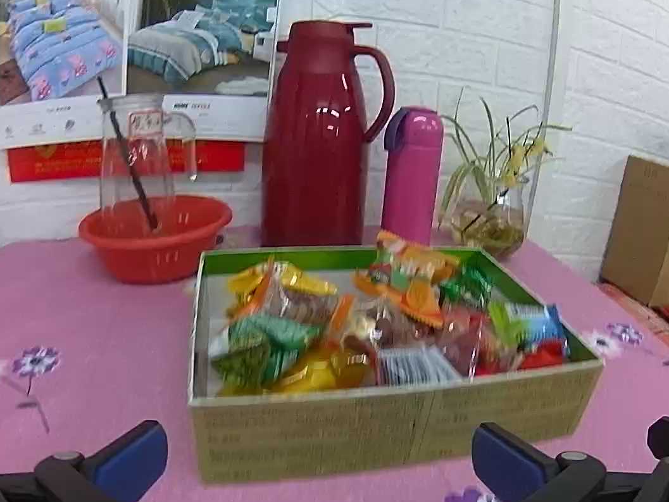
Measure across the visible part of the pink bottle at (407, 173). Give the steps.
Real size ~ 6.2 cm
Edge pixels: (385, 171), (439, 177)
Size in the image = sqrt((439 - 385)**2 + (177 - 171)**2) = 54 px
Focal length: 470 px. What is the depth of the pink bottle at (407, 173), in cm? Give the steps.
Distance = focal length * real size / size in the image = 470 * 6.2 / 54 = 54.0 cm
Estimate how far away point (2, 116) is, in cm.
49.8
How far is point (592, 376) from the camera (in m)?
0.286
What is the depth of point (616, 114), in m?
0.657
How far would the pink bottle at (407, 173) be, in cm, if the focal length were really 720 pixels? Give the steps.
Distance = focal length * real size / size in the image = 720 * 6.2 / 54 = 82.7 cm
